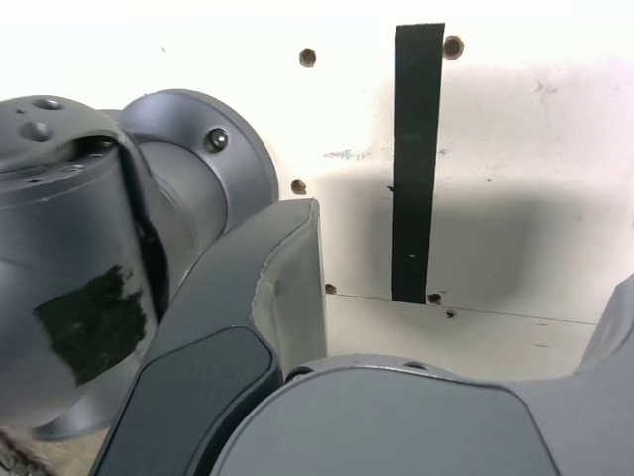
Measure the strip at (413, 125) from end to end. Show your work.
Physical size ≈ 14.8 cm
Opposite edges: (403, 301), (420, 24)
Apparent size = √((420 - 403)² + (301 - 24)²) = 278 px
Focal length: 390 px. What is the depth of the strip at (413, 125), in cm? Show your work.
Depth = focal length · physical size / apparent size = 390 · 14.8 / 278 = 20.8 cm
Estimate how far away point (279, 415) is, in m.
0.056
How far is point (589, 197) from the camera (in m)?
0.179
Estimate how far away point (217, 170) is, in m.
0.199
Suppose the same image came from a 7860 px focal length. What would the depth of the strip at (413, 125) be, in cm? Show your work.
Depth = focal length · physical size / apparent size = 7860 · 14.8 / 278 = 418.4 cm
